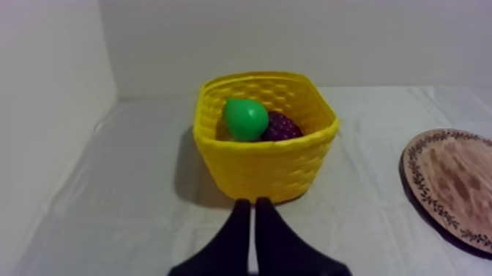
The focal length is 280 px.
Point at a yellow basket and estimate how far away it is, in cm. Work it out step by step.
Location: (258, 169)
Opposite edges: (194, 137), (333, 137)
Span in the image = 333 - 194 = 139 px
Real span: about 16.7 cm
Distance from the camera = focal length * real span / span in the image = 280 * 16.7 / 139 = 33.6 cm
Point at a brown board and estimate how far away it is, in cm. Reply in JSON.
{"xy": [446, 155], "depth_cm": 41.1}
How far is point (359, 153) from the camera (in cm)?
45.4
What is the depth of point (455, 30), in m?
0.582
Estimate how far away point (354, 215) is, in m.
0.348
